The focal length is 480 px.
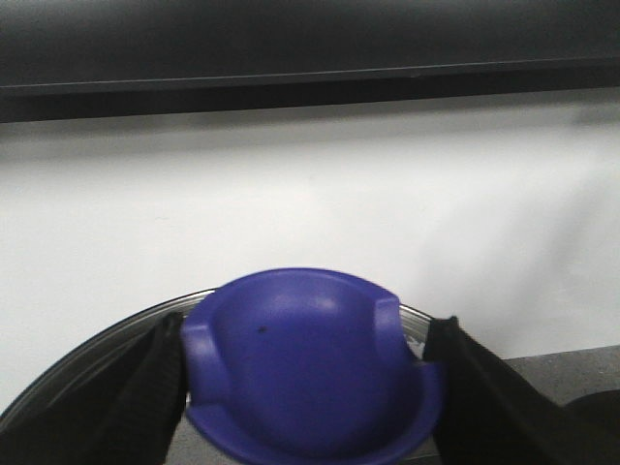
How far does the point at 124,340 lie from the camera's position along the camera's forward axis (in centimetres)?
21.4

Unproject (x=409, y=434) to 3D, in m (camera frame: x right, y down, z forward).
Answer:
(0.018, 0.040, 0.087)

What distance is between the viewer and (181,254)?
16.37 inches

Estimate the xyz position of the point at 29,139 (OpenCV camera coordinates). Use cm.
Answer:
(-20.8, -5.5, 35.6)

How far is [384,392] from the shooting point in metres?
0.101

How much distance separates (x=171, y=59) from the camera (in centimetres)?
29.3

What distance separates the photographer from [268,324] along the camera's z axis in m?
0.116

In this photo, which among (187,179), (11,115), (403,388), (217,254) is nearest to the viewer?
(403,388)

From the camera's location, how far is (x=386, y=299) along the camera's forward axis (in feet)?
0.376

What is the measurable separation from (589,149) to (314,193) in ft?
0.820

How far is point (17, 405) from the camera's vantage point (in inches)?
7.64

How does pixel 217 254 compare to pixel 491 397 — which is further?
pixel 217 254

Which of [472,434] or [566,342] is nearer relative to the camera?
[472,434]

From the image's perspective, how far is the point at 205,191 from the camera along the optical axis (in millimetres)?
394

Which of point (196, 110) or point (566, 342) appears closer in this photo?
point (196, 110)

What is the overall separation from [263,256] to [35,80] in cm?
22.2

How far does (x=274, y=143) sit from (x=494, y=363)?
0.318m

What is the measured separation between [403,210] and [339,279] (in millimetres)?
318

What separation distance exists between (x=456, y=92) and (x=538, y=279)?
0.827 ft

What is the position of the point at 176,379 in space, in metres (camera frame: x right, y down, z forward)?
(-0.026, 0.032, 0.094)

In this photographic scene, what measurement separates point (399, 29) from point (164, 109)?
162 mm

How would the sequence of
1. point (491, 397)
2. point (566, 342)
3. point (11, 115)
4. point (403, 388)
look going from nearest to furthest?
point (491, 397), point (403, 388), point (11, 115), point (566, 342)

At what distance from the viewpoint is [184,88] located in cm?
29.0
